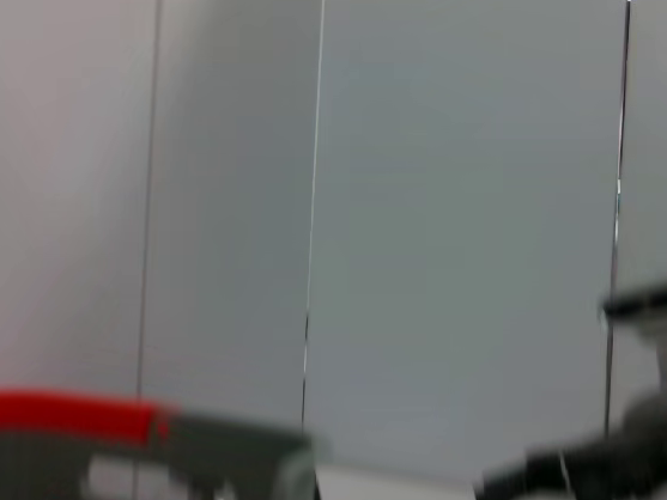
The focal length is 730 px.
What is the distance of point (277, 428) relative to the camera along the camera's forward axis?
0.398 metres

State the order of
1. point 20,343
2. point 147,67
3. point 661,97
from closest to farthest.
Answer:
point 20,343, point 147,67, point 661,97

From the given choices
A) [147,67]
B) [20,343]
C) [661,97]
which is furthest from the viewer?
[661,97]

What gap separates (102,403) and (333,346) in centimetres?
54.9

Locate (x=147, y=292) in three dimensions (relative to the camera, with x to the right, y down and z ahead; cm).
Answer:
(-16.6, 3.8, 65.6)

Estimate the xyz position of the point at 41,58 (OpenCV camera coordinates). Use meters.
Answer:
(-0.210, -0.139, 0.534)

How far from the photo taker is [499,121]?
91.2cm

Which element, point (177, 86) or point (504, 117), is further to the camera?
point (504, 117)

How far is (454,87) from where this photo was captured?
93.6 cm

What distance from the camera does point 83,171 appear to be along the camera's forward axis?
576mm

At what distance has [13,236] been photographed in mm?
516

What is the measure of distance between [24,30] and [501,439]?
0.683 meters

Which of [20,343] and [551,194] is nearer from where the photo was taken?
[20,343]

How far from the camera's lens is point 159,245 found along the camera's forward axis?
67.1cm

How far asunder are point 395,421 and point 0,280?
0.574 metres

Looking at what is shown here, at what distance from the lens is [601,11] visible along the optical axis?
2.871ft

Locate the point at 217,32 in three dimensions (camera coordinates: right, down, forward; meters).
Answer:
(-0.119, -0.223, 0.753)

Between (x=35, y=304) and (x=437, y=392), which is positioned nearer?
(x=35, y=304)

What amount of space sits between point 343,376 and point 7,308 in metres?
0.538

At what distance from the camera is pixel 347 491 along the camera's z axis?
0.828 metres

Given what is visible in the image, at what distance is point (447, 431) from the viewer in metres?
0.919

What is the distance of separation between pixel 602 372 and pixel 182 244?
0.505 meters

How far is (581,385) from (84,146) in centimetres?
61.3
